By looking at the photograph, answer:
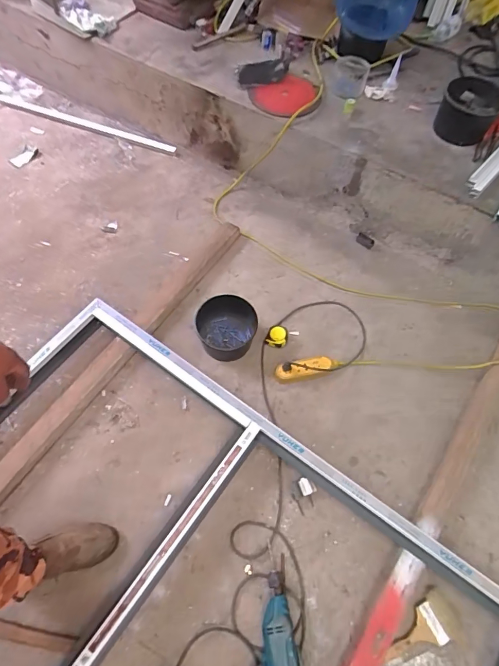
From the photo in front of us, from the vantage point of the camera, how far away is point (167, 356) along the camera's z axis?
42.72 inches

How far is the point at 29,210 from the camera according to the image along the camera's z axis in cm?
147.1

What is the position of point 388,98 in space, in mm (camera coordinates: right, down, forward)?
(402, -677, 1152)

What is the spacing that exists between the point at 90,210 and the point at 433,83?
3.926 ft

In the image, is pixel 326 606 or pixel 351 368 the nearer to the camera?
pixel 326 606

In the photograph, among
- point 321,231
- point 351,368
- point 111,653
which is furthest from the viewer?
point 321,231

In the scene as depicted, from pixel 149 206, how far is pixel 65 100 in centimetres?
88.1

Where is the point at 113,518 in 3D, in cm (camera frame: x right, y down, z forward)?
(-34.0, 46.3, 99.6)

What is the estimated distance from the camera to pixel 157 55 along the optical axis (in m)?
1.503

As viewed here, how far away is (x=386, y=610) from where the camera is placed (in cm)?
84.1

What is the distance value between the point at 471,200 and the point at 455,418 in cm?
55.9

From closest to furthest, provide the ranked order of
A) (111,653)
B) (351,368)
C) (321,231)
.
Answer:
(111,653), (351,368), (321,231)

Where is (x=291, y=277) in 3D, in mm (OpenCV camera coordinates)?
(135, -180, 1283)

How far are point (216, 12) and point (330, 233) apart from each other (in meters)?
1.067

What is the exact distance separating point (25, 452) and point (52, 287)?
0.543 metres

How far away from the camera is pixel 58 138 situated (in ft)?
5.789

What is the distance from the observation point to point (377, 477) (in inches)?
39.79

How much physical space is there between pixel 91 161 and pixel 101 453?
121.5 cm

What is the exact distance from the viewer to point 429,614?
86.8cm

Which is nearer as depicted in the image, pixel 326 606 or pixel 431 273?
pixel 326 606

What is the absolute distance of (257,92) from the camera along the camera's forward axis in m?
1.336

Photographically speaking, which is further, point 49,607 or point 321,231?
point 321,231

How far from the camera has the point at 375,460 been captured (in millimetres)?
1027
